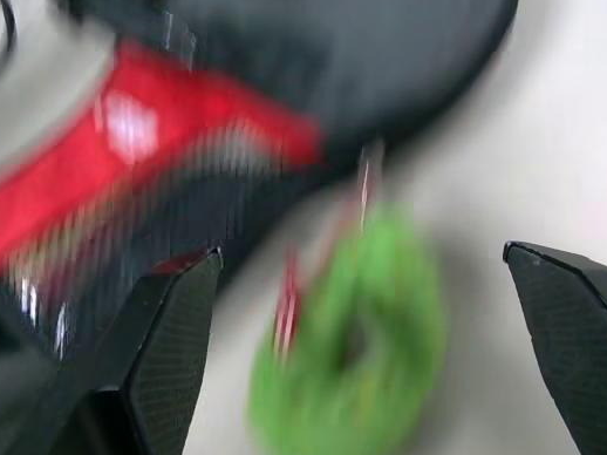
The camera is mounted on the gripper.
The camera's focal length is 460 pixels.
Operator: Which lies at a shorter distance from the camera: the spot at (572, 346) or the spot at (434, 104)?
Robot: the spot at (572, 346)
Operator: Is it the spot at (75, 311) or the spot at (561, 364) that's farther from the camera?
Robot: the spot at (75, 311)
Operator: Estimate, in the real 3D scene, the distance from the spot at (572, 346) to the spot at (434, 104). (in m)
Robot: 0.128m
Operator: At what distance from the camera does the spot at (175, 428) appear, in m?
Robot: 0.074m
